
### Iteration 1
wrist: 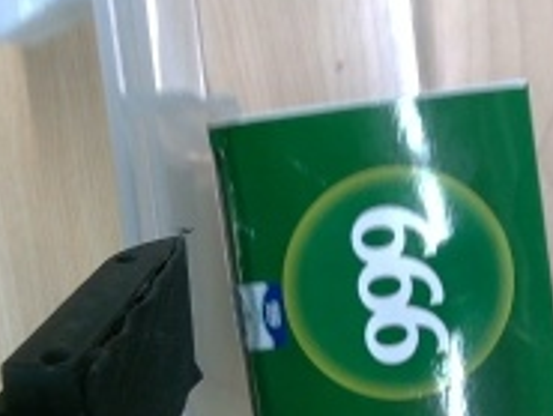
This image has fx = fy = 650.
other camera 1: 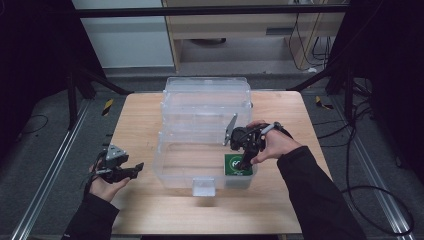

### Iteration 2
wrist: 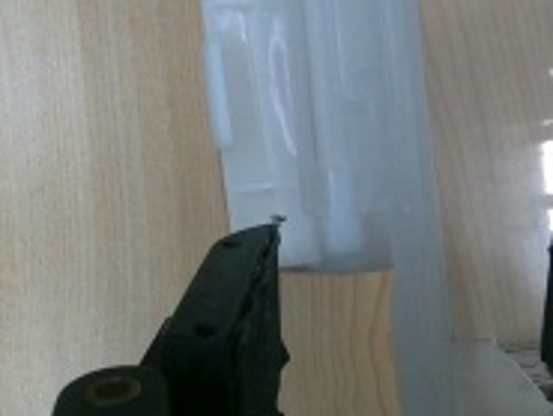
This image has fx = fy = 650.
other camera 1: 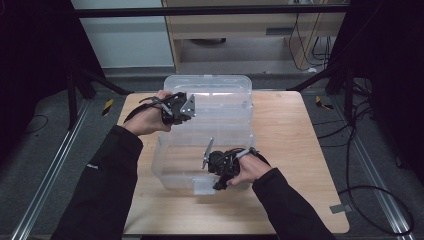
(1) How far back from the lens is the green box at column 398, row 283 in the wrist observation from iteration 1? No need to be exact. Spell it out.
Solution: One hundred forty-four millimetres
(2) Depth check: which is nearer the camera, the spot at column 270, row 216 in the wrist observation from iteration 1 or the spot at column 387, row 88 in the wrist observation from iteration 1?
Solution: The spot at column 270, row 216 in the wrist observation from iteration 1
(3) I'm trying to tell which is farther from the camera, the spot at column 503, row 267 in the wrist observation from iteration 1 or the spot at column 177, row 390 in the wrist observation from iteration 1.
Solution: The spot at column 503, row 267 in the wrist observation from iteration 1
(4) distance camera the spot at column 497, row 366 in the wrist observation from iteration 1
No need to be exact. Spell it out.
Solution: One hundred forty-four millimetres
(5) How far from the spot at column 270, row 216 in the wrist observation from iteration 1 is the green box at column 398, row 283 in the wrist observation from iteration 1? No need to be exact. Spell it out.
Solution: Thirty-two millimetres
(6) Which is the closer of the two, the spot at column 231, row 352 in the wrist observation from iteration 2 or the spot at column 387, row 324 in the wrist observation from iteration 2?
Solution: The spot at column 231, row 352 in the wrist observation from iteration 2
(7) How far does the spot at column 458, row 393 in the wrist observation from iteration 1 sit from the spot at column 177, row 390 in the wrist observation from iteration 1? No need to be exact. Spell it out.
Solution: Seventy-seven millimetres
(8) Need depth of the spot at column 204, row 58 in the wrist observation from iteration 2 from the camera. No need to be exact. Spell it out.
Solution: One hundred seventy-three millimetres
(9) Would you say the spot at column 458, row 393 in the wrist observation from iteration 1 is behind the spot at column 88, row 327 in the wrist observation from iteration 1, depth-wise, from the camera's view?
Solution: Yes
